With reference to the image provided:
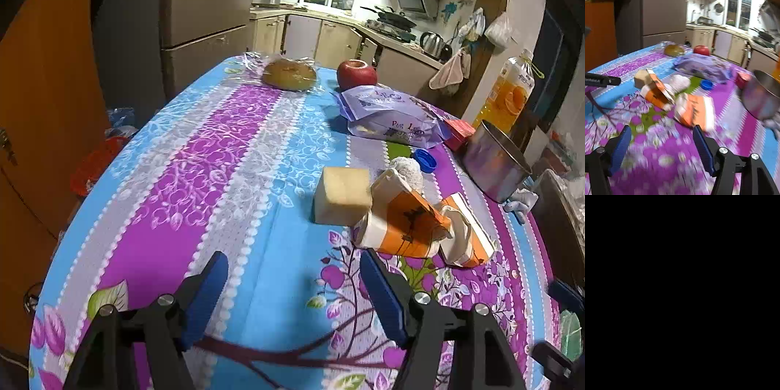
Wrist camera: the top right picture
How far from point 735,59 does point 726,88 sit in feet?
9.036

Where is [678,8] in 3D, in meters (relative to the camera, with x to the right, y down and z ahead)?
(-0.002, -0.803, 0.831)

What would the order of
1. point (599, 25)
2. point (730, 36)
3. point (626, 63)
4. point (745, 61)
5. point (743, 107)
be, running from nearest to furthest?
point (743, 107), point (626, 63), point (599, 25), point (745, 61), point (730, 36)

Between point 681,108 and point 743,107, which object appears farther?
point 743,107

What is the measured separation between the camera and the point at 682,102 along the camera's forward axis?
0.244m

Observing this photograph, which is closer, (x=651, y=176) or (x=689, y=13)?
(x=651, y=176)

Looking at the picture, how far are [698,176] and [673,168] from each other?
0.143 feet

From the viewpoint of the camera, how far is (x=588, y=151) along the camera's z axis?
0.145 meters

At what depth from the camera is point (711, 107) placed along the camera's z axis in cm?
26.3

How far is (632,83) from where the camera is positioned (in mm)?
318

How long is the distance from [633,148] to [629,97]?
5.54 inches

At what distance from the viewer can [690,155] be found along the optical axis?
18.5 cm

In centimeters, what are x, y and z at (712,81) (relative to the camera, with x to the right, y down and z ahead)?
(9.9, -5.1, 37.7)

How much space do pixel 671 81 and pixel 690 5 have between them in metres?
2.613

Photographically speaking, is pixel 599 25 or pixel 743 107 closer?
pixel 743 107

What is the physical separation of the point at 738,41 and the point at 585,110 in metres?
3.028

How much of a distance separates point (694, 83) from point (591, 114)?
0.979ft

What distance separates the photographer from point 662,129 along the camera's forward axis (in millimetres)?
218

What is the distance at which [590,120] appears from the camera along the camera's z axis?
0.639 feet

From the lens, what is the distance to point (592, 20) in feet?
1.628

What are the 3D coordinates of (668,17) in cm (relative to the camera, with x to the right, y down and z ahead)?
(-8.6, -67.1, 81.1)

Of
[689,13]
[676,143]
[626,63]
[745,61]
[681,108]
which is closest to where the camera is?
[676,143]

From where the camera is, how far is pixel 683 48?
51.5cm
